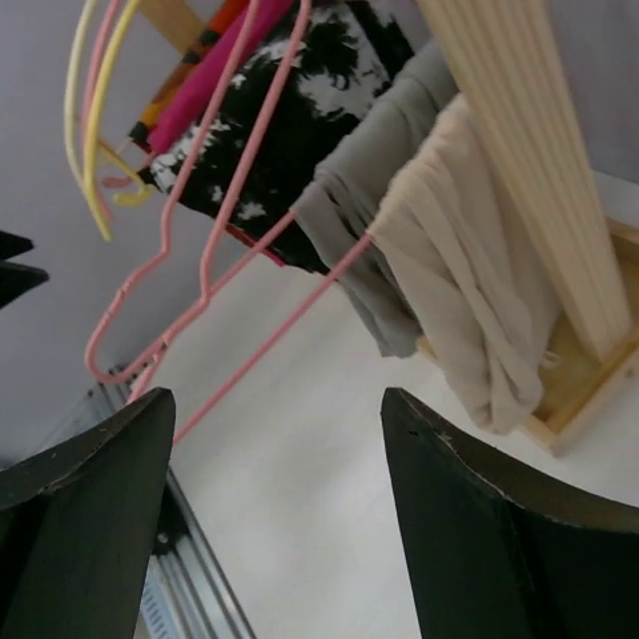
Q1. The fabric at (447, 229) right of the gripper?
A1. Yes.

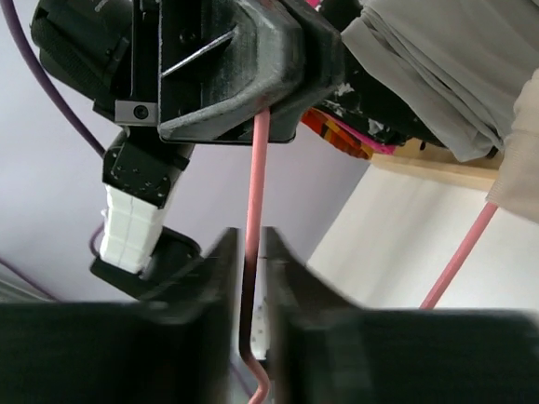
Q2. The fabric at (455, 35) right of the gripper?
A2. Yes.

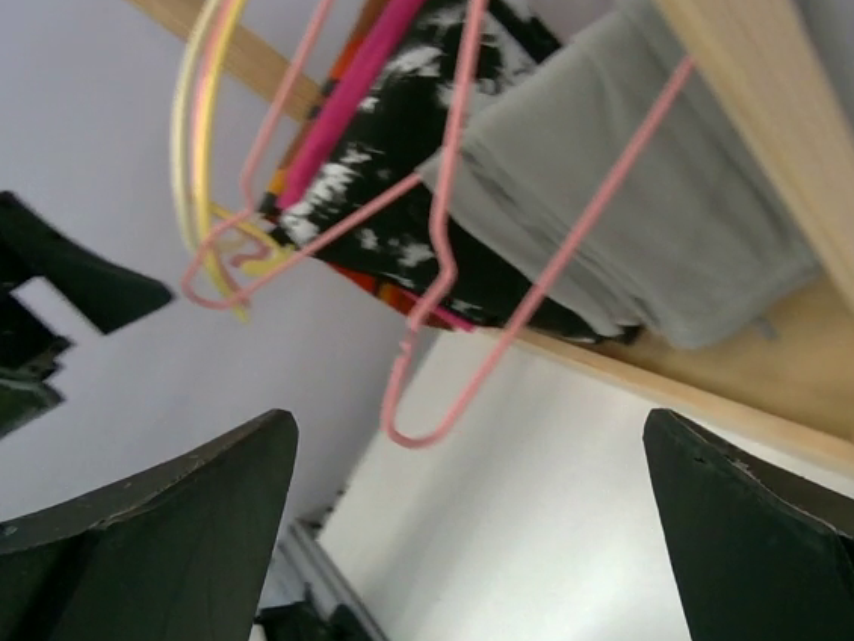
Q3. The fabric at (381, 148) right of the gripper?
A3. No.

